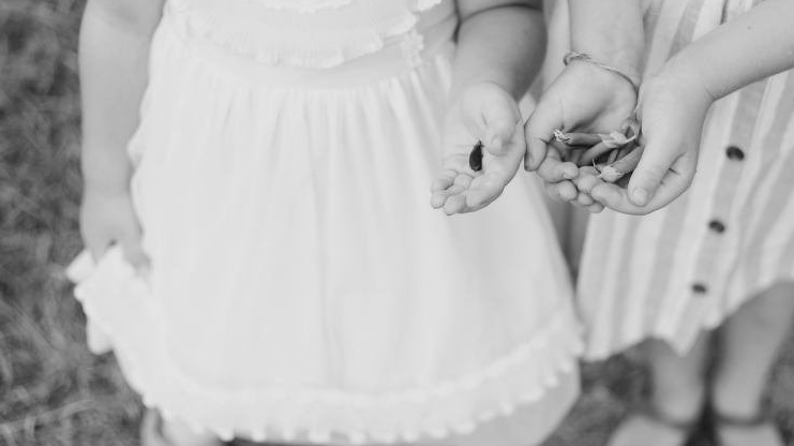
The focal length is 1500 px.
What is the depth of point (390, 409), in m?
1.047
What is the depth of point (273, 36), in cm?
92.6
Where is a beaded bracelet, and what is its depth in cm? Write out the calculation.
Position in the image: (598, 65)
Edges: (567, 51), (638, 85)
Apparent span = √((638 − 567)² + (85 − 51)²) = 79 px
Real span ≈ 4.8 cm
Depth = focal length × real span / apparent span = 1500 × 4.8 / 79 = 91.1 cm
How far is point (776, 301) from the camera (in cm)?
119.4
